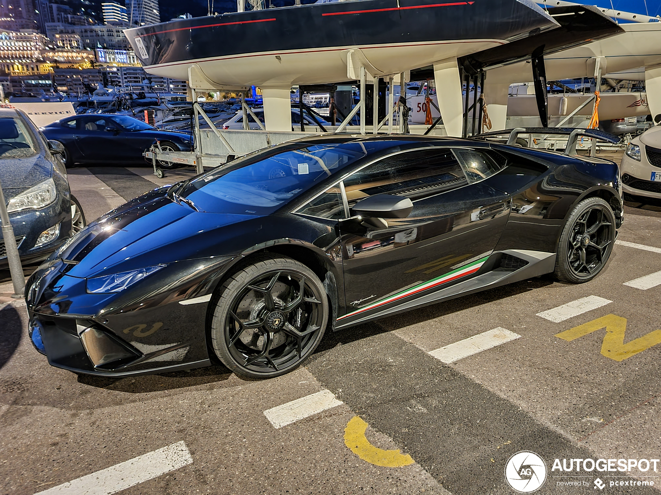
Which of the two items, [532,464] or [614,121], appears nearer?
[532,464]

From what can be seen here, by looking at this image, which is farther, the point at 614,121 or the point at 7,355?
the point at 614,121

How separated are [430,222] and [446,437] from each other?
1327 mm

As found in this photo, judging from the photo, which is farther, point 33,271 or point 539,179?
point 33,271

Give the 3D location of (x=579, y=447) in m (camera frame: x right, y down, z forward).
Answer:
(1.10, 0.88, 2.10)

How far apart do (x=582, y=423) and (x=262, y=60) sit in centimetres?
853

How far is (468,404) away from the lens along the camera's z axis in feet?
7.91

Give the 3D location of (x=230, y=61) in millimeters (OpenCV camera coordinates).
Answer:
(-1970, -3658, 9367)

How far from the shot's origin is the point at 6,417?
2.35m

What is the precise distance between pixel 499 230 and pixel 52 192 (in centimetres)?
395

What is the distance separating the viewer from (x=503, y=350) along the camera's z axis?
2.96 metres

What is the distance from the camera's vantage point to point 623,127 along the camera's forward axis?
1434 cm

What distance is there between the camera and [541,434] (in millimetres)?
2186

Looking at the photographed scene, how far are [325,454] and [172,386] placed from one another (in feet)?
3.34

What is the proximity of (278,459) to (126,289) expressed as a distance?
1065mm

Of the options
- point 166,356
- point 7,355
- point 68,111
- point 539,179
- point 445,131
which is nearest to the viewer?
point 166,356

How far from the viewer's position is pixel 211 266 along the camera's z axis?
2.39 m

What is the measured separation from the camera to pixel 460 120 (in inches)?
344

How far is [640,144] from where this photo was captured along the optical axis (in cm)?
684

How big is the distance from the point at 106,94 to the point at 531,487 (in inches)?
2469

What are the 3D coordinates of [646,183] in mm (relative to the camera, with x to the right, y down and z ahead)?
(4342, -887, 6555)

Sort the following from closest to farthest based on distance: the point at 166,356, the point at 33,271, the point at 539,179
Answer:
the point at 166,356, the point at 539,179, the point at 33,271

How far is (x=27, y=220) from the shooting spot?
410 centimetres
